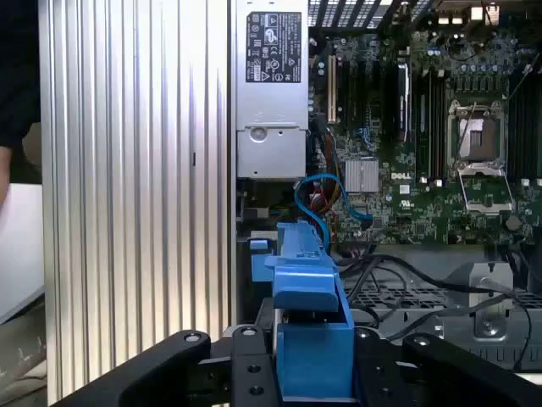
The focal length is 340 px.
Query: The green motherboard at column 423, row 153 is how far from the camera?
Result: The green motherboard at column 423, row 153 appears at a camera distance of 43.6 centimeters.
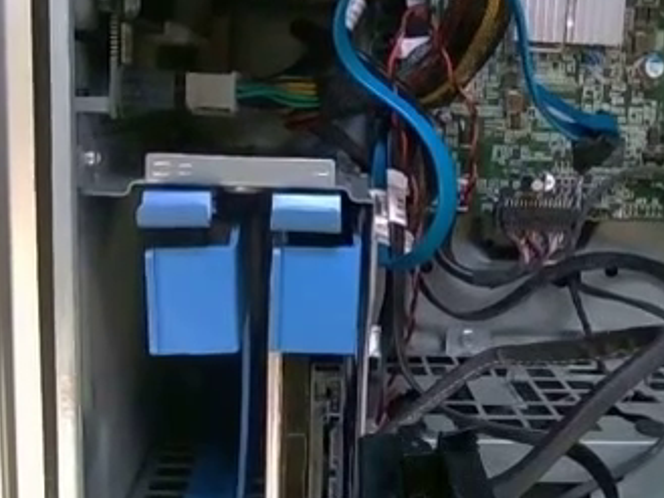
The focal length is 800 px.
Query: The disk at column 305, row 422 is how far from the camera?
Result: The disk at column 305, row 422 appears at a camera distance of 20.3 centimeters.
